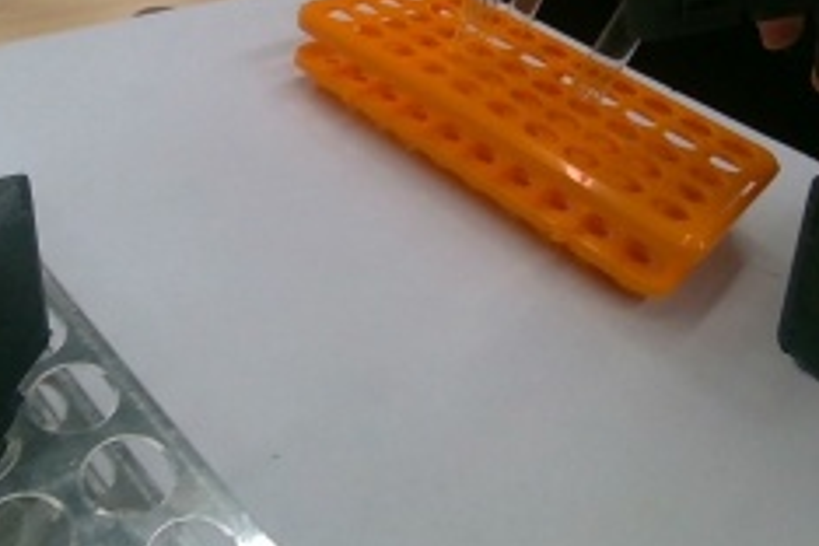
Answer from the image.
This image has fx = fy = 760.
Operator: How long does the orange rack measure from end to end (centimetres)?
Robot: 24.2
